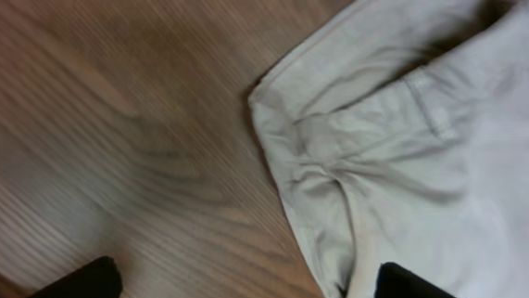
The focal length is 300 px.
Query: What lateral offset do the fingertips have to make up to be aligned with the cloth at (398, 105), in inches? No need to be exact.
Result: right by 5
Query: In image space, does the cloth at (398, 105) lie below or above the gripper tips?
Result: above
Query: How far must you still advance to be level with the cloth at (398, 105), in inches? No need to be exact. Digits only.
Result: 7
